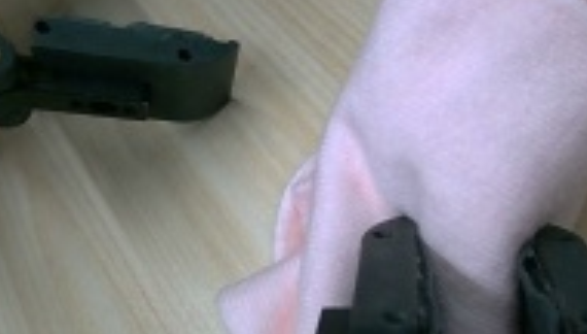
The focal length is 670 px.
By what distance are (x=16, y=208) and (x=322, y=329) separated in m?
0.142

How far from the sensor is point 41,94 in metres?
0.151

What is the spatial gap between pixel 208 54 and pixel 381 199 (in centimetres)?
7.0

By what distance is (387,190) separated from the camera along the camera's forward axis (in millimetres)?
94

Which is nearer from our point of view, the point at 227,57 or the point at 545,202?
the point at 545,202

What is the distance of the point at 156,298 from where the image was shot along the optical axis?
0.159m

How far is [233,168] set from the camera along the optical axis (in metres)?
0.162

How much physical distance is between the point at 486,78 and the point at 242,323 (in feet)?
0.184

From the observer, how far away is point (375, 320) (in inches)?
2.76

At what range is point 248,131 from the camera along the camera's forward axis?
0.536 feet

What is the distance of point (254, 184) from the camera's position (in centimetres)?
15.6

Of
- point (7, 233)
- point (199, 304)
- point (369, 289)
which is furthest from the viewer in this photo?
point (7, 233)

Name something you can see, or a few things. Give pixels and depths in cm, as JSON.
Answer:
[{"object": "pink cloth", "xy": [498, 81], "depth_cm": 8.3}]

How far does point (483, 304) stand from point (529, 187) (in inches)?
0.64

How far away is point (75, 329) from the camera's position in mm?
169

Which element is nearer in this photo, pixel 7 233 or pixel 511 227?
pixel 511 227

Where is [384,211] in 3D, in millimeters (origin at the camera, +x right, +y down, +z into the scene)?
(13, 6, 95)

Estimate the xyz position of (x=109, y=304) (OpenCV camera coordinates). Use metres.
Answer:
(-0.043, 0.033, 0.166)
